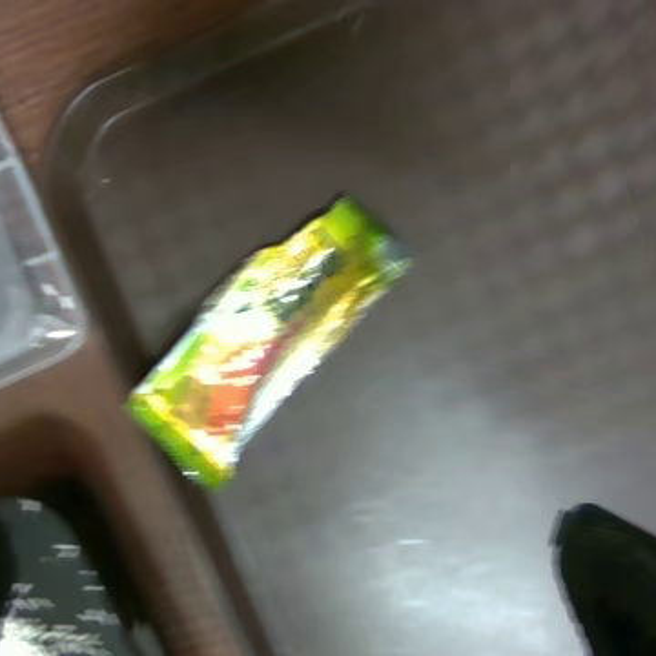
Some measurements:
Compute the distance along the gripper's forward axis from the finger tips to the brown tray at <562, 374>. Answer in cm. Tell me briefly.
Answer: 15.6 cm along the approach axis.
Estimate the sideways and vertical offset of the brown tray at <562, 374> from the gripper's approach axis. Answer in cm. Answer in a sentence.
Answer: Shift 12.4 cm to the right and 6.1 cm down.
